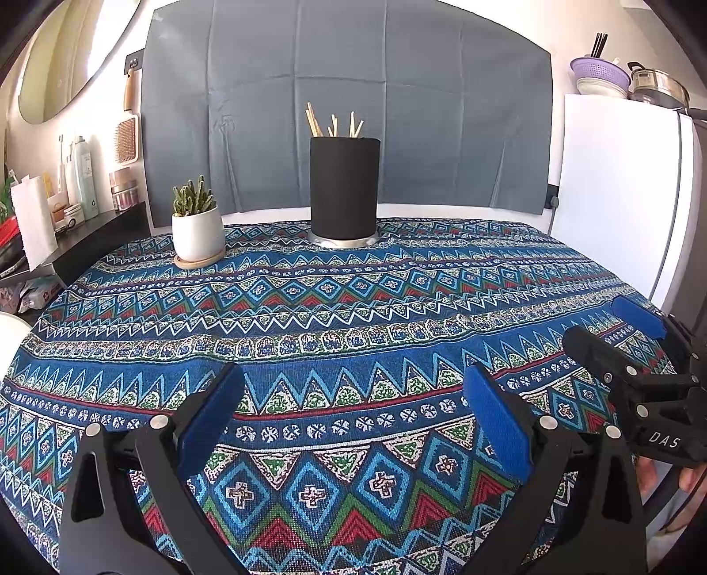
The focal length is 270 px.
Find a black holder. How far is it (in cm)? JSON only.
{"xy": [344, 188], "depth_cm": 36.4}
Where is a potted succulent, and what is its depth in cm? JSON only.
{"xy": [196, 223], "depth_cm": 30.6}
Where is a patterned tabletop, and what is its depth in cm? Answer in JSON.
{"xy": [353, 318], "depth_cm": 24.7}
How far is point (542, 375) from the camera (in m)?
0.178
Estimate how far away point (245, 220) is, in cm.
58.1
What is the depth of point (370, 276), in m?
0.321
